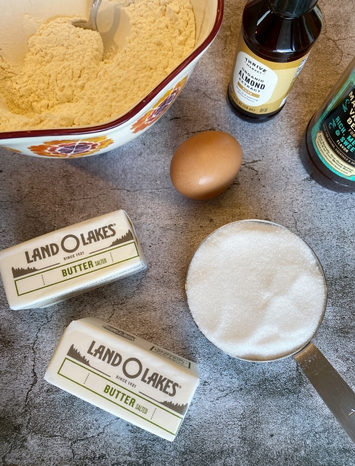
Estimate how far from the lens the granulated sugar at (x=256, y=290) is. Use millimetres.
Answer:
From the lens, the granulated sugar at (x=256, y=290) is about 359 millimetres away.
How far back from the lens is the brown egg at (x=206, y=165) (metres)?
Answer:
In camera coordinates, the brown egg at (x=206, y=165) has a depth of 0.35 metres.
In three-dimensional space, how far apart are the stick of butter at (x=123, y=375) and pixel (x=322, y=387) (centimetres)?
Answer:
From the stick of butter at (x=123, y=375) to pixel (x=322, y=387) it is 12 centimetres.
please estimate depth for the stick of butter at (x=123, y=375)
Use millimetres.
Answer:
From the lens, the stick of butter at (x=123, y=375) is about 338 millimetres away.
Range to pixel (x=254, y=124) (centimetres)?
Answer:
The estimated depth of pixel (x=254, y=124) from the camera is 40 centimetres.
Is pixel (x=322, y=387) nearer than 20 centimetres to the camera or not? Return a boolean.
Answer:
False
